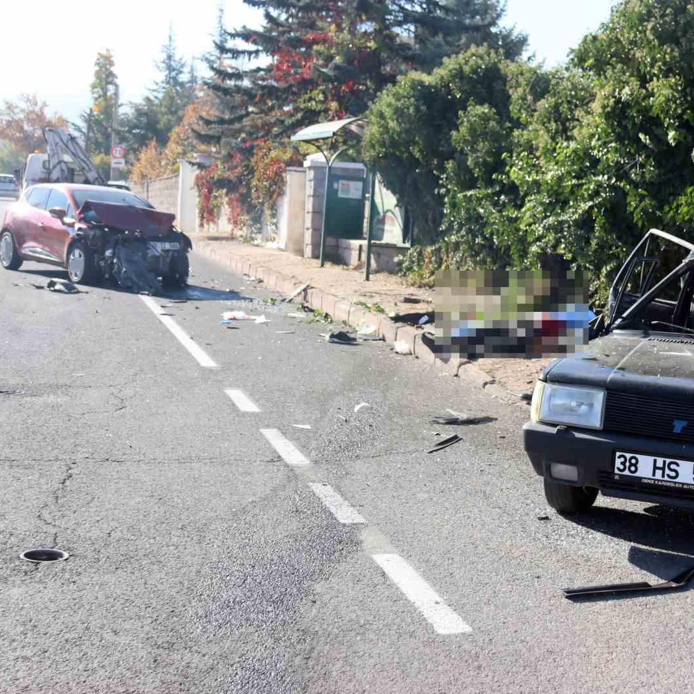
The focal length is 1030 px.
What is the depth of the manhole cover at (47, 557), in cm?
464.1
